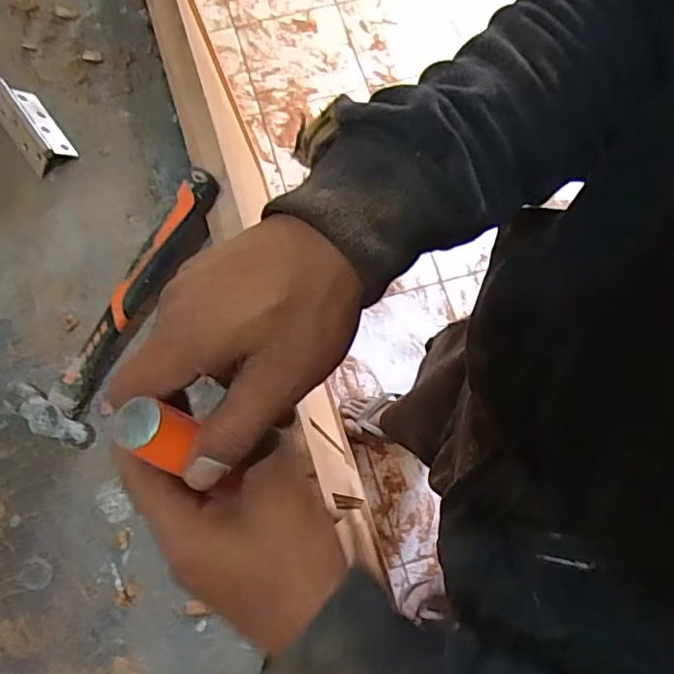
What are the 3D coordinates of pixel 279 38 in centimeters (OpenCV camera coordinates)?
(-17.9, -91.4, 182.0)

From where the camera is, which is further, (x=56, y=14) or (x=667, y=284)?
(x=56, y=14)

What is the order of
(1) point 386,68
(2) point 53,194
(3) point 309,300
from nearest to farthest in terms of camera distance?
(3) point 309,300, (2) point 53,194, (1) point 386,68

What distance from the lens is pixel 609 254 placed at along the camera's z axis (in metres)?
0.29

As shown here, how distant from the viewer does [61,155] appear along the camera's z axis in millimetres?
623

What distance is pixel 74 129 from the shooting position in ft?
2.14

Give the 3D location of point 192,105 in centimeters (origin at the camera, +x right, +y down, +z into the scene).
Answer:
(-15.1, -24.0, 60.8)

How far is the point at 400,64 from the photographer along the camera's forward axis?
5.893ft

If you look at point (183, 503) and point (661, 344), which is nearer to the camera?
point (183, 503)

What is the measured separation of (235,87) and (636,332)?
5.587 ft

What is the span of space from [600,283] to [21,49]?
2.313 feet

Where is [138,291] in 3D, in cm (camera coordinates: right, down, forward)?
(-18.5, -4.1, 53.2)

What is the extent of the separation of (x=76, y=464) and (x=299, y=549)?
1.205 feet

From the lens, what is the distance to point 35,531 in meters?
0.50

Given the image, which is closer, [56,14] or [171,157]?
[171,157]

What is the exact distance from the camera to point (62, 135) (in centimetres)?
64.5

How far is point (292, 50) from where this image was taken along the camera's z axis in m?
1.80

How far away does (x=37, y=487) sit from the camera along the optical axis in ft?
1.69

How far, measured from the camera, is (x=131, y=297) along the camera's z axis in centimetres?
53.0

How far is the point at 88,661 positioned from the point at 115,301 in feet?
1.04

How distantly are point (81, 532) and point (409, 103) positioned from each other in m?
0.46

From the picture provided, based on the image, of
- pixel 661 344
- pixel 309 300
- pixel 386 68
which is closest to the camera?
pixel 309 300

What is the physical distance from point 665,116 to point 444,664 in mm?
252
